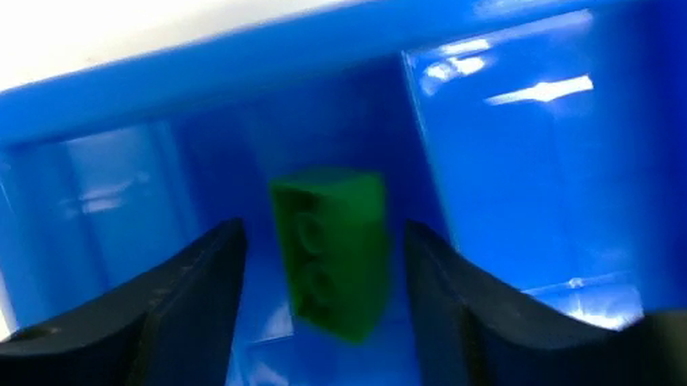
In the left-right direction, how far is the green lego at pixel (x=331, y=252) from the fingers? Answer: Right: 0.3 centimeters
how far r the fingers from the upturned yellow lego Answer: This image doesn't seem to have an upturned yellow lego in it.
